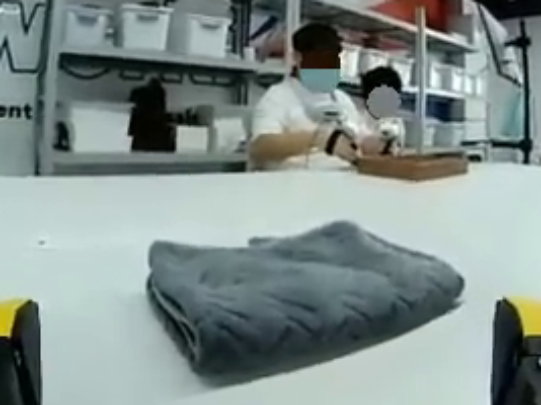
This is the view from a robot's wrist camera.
- Find the distance between the spot at (381,266) and the camera. Answer in metres. Tell me briefly.
- It's 0.39 m away.
- Find the distance between the spot at (412,94) and the camera. Answer in metres. Tell me briefly.
- It's 3.84 m away.
- Find the distance between the spot at (114,82) and the camera. Answer in metres. Tell me briefly.
- It's 2.63 m away.
- Find the distance between the spot at (126,337) and the camera. Answer in metres. Tell me briefly.
- It's 0.30 m away.
